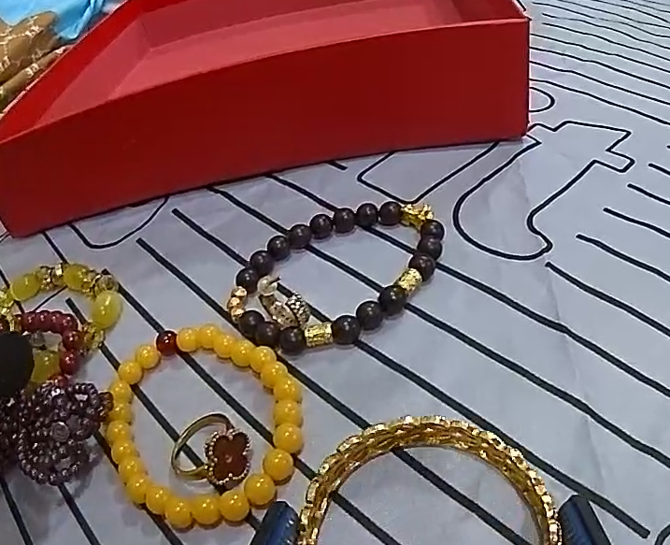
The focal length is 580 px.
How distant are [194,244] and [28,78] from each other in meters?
0.437

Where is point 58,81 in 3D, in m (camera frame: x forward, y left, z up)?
(0.297, 0.162, 0.115)

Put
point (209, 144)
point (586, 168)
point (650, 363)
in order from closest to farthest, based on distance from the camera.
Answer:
point (650, 363) < point (586, 168) < point (209, 144)

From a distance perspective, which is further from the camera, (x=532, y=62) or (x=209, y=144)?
(x=532, y=62)

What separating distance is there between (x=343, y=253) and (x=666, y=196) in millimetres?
117

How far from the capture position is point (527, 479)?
0.386 feet

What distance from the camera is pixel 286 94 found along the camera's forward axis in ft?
0.680

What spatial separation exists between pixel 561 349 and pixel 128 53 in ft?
1.172

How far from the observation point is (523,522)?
0.114 m

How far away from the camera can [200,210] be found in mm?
229

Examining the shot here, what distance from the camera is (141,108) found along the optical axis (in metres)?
0.213

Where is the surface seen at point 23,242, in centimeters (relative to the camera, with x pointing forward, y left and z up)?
(25.3, 15.1, 2.0)

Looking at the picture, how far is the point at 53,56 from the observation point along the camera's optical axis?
0.534 metres

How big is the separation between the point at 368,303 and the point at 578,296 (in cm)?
6.1

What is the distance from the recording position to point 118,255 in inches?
8.77

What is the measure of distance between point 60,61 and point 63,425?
235 mm

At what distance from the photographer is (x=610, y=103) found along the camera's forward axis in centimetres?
23.5

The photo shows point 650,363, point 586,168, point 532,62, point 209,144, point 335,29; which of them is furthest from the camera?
point 335,29

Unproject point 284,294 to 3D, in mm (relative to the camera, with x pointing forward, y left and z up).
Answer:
(185, 16, -7)

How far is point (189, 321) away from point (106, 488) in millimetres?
61

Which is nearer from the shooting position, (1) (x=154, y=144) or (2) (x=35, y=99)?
(1) (x=154, y=144)

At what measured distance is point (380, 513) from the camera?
4.89 inches

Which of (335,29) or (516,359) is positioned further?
(335,29)
